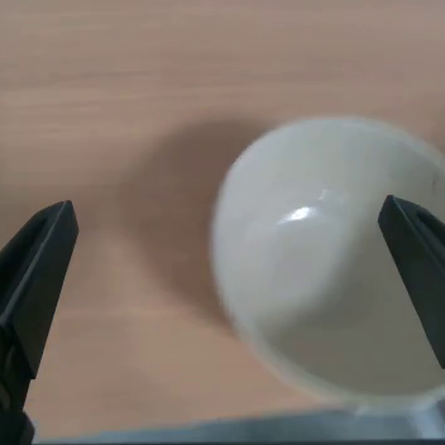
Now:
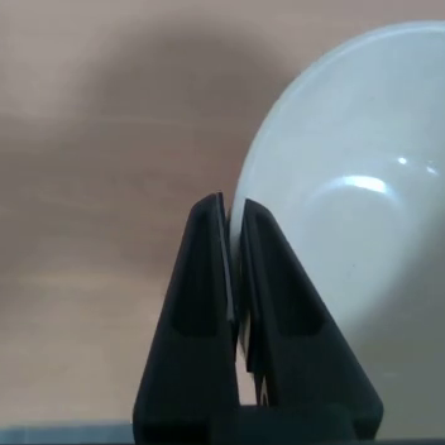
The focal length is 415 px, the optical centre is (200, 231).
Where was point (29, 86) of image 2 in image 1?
[58, 161]
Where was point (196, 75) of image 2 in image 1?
[189, 140]
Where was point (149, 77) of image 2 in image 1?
[152, 145]
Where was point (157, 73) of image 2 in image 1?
[157, 142]
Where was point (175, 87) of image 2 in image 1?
[172, 151]
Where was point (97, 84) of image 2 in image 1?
[111, 154]
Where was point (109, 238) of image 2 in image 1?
[128, 275]
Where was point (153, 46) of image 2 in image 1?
[153, 121]
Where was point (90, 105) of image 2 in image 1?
[106, 171]
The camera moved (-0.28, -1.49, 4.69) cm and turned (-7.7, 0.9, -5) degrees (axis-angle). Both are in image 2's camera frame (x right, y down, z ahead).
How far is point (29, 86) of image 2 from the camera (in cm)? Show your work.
In image 1: (58, 161)
Lens distortion: small
Corrected for the turn = (58, 161) rotated by (7.7, -0.9, 5) degrees = (55, 88)
Shift in x = 55 - 29 = 26 px
Pixels from centre = 55 - 200 = -145 px
Depth = (focal length · move right - pixels from centre · move ahead) / shift = (415 · (-0.28) - (-145) · 4.69) / 26 = (-116.2 - (-680.05)) / 26 = 563.85 / 26 = 21.7 cm
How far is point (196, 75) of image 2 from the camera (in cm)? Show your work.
In image 1: (189, 140)
Lens distortion: small
Corrected for the turn = (189, 140) rotated by (7.7, -0.9, 5) degrees = (193, 78)
Shift in x = 193 - 196 = -3 px, too small to triangulate
Depth by eye ≈ 23.0 cm
